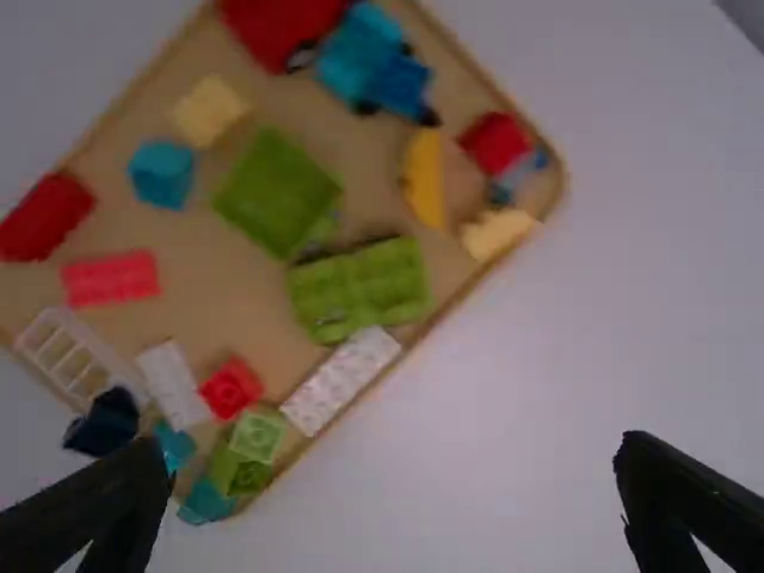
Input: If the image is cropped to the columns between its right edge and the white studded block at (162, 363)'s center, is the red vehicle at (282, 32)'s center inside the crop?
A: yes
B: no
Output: A
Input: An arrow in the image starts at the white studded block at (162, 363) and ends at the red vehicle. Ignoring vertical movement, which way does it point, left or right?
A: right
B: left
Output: A
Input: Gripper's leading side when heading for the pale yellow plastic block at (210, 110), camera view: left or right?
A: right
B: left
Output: B
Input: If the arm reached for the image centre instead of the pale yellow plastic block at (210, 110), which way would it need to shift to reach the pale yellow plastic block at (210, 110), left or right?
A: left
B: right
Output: A
